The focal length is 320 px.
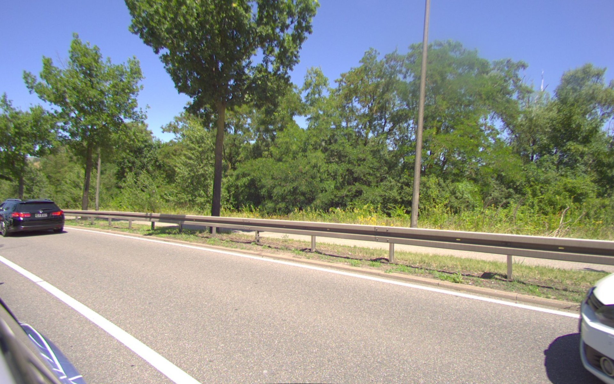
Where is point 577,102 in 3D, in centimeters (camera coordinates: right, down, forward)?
(1555, -488, 1806)

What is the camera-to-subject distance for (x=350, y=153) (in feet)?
69.2

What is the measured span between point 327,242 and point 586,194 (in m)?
10.6

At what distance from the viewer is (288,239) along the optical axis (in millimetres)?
9507

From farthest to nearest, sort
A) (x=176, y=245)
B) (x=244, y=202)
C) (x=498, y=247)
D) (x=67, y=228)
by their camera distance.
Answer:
1. (x=244, y=202)
2. (x=67, y=228)
3. (x=176, y=245)
4. (x=498, y=247)

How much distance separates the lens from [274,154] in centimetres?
2185

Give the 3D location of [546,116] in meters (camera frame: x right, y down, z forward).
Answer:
(15.88, -4.68, 20.79)

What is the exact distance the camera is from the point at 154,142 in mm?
45305

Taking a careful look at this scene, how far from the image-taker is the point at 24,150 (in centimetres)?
2381

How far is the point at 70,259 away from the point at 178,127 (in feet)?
80.2

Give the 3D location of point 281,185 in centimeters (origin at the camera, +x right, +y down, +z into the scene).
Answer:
(-129, -35, 1960)

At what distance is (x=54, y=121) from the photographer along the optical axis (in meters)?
18.4

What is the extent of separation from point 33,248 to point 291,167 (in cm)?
1367

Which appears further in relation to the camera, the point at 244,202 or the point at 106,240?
the point at 244,202

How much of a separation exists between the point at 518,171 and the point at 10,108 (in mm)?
35225

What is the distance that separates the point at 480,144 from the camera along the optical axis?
60.3 feet

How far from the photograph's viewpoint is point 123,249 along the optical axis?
884cm

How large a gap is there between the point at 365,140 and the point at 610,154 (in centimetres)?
1384

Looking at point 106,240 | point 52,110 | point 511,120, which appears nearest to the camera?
point 106,240

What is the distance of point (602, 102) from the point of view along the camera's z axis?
21.1 m

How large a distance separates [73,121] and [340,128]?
15.7 m

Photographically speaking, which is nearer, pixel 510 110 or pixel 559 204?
pixel 559 204

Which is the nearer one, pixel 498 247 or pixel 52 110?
pixel 498 247
